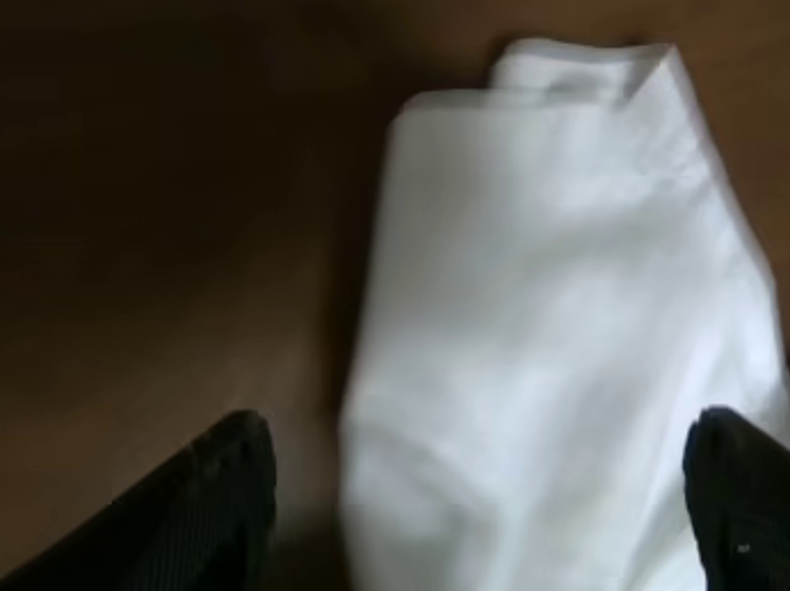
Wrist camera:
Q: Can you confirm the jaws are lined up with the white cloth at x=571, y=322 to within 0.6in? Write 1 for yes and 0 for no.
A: 0
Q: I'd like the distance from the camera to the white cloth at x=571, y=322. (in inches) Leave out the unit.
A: 6.4
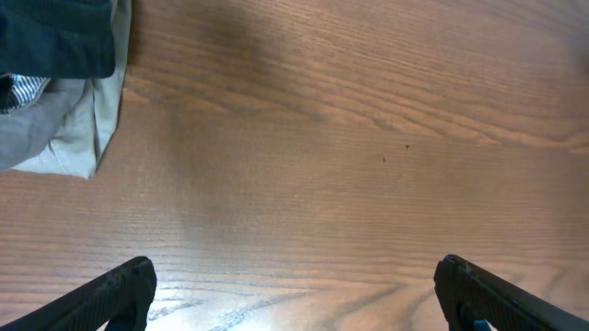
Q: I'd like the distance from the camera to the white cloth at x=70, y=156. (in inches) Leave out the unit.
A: 9.1
